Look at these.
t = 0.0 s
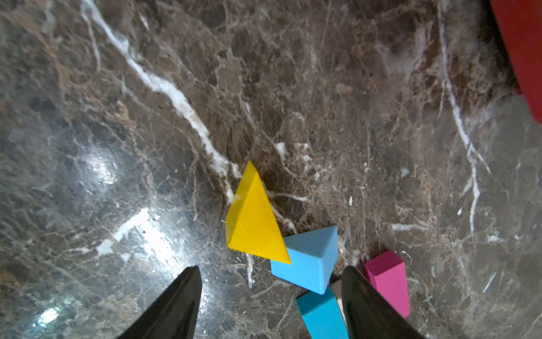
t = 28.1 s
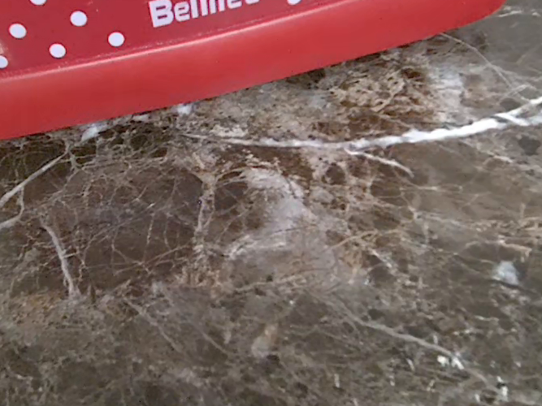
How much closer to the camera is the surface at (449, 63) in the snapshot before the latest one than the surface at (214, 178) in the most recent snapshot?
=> 0.087 m
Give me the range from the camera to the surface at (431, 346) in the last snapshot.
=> 0.189 m
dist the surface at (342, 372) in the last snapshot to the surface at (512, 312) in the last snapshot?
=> 0.058 m
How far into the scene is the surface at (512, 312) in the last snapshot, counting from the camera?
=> 0.196 m
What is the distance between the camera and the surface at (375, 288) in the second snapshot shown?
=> 0.199 m
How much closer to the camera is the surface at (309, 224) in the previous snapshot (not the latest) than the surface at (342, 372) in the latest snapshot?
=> 0.041 m
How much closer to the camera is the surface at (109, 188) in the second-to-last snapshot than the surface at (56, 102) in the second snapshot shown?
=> 0.105 m
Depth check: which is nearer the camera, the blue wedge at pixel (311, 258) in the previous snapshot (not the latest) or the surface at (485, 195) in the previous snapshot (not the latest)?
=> The blue wedge at pixel (311, 258) in the previous snapshot (not the latest)
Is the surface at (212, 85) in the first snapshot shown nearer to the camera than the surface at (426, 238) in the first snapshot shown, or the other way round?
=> The surface at (212, 85) in the first snapshot shown
